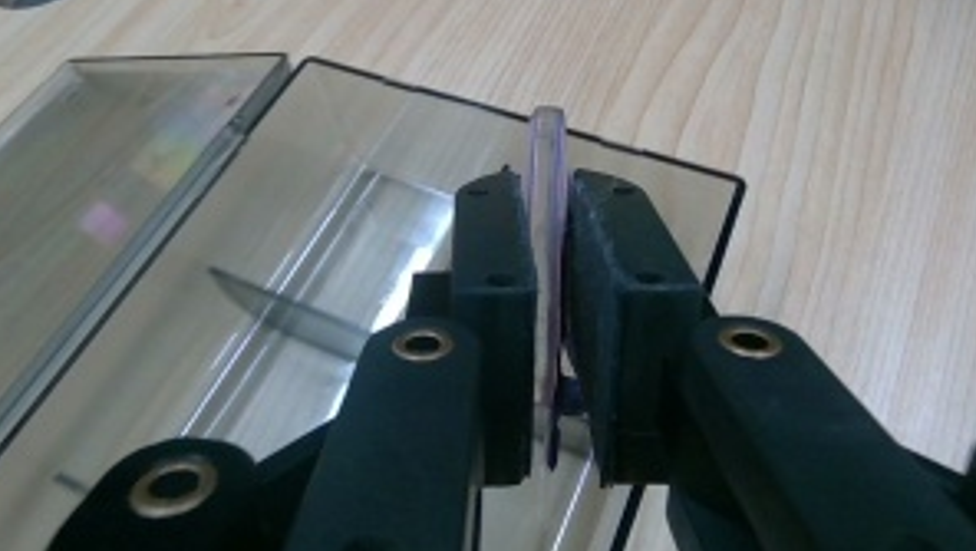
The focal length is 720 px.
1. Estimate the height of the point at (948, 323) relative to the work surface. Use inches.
around 0.0in
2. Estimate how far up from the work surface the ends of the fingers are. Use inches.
around 3.4in
